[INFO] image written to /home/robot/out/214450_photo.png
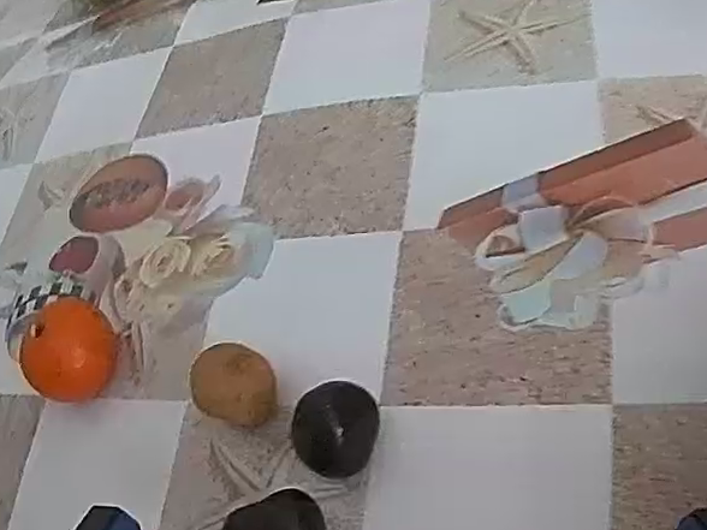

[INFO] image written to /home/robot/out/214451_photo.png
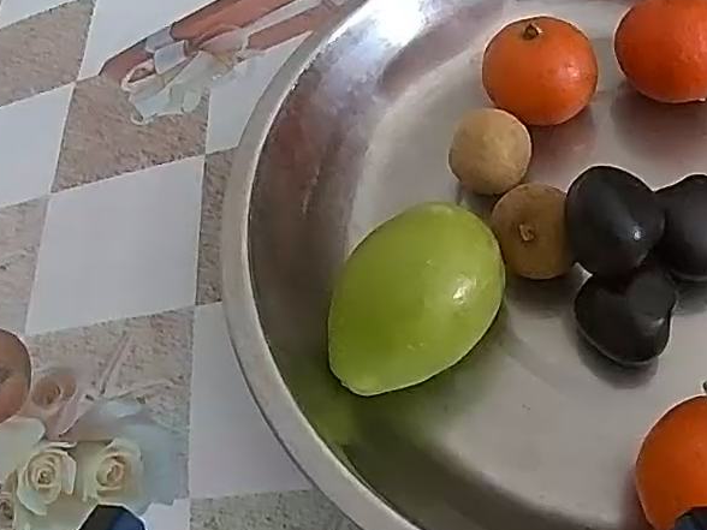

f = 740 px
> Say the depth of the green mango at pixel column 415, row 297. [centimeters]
18.1 centimetres
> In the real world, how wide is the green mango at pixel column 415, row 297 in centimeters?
5.5 centimetres
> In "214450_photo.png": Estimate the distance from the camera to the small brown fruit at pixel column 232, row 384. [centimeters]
21.1 centimetres
